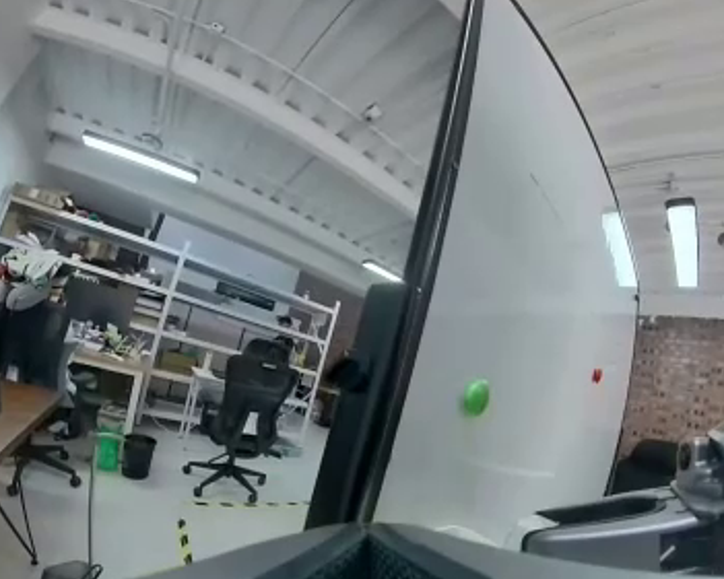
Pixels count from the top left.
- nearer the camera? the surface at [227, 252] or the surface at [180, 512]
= surface at [180, 512]
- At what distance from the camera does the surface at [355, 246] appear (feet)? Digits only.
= 18.5
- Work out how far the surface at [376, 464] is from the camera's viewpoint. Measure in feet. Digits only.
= 0.6
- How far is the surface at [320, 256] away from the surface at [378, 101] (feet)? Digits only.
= 10.9
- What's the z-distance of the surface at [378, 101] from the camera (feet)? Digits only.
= 8.3
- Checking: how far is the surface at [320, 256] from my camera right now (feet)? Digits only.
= 18.3
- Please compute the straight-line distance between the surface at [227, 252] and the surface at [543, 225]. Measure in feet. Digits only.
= 21.0
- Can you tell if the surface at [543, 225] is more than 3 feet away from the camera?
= no
